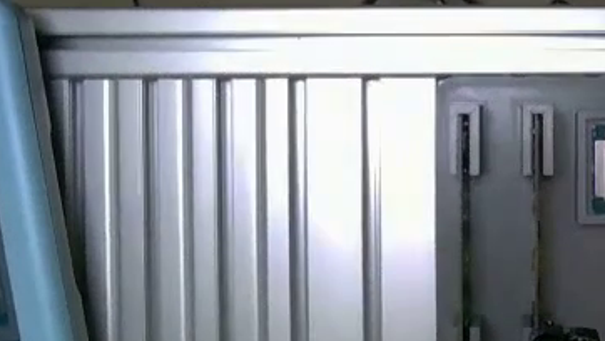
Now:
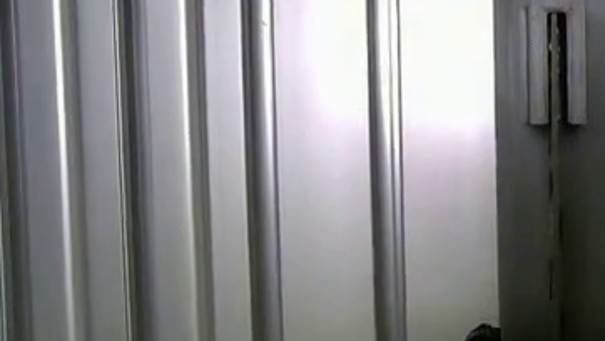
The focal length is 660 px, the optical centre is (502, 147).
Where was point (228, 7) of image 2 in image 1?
[280, 101]
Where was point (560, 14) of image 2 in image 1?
[465, 115]
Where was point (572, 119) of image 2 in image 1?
[472, 172]
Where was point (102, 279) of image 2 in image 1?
[201, 260]
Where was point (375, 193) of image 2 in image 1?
[363, 211]
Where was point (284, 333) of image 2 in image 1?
[308, 294]
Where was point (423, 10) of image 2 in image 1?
[393, 105]
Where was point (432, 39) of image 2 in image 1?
[398, 122]
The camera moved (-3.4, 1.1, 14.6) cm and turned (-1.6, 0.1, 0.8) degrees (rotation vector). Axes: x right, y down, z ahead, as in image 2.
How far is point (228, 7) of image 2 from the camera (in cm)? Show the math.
Match in image 1: (280, 101)
Lens distortion: small
Corrected for the turn = (280, 101) rotated by (1.6, -0.1, -0.8) degrees = (277, 86)
Shift in y = 86 − 7 = 79 px
Pixels from centre = 86 − 147 = -61 px
Depth = (focal length × move down − pixels from centre × move ahead) / shift = (660 × 1.1 − (-61) × 14.6) / 79 = (726 − (-890.6)) / 79 = 1616.6 / 79 = 20.5 cm
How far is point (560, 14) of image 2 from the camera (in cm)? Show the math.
Match in image 1: (465, 115)
Lens distortion: small
Corrected for the turn = (465, 115) rotated by (1.6, -0.1, -0.8) degrees = (463, 97)
Shift in x = 463 − 560 = -97 px
Pixels from centre = 463 − 502 = -39 px
Depth = (focal length × move right − pixels from centre × move ahead) / shift = (660 × (-3.4) − (-39) × 14.6) / (-97) = (-2244 − (-569.4)) / (-97) = -1674.6 / (-97) = 17.3 cm
